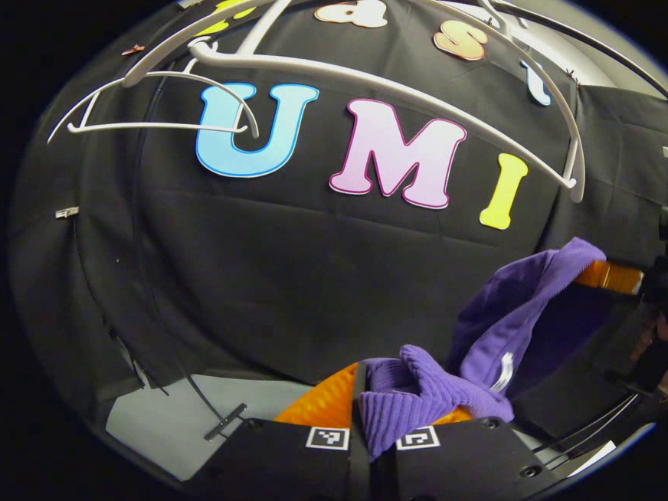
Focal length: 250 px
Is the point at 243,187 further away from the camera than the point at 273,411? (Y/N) N
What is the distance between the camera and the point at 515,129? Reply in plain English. The point at 515,129 sits about 54.8 cm away.
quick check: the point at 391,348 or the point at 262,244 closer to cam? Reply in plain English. The point at 262,244 sits closer.
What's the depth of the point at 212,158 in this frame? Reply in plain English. 55.3 cm, roughly.
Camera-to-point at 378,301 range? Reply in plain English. The camera is 75.4 cm from the point at 378,301.
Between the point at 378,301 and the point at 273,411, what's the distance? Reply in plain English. About 67.8 cm.
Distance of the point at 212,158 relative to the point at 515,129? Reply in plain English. Estimated: 93.4 cm.
